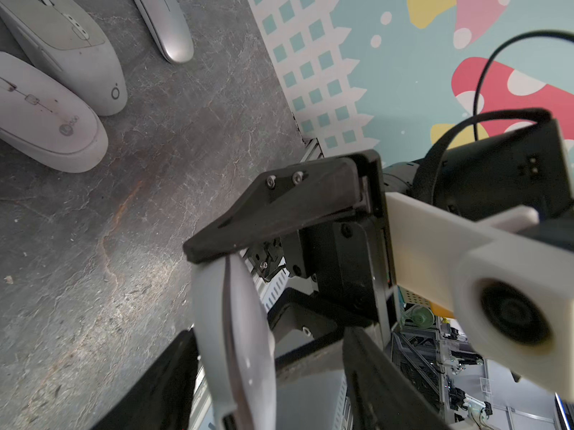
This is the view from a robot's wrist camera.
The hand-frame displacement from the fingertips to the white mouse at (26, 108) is 18.2 cm left, 6.9 cm up and 13.2 cm forward.
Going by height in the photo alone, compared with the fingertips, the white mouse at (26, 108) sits higher.
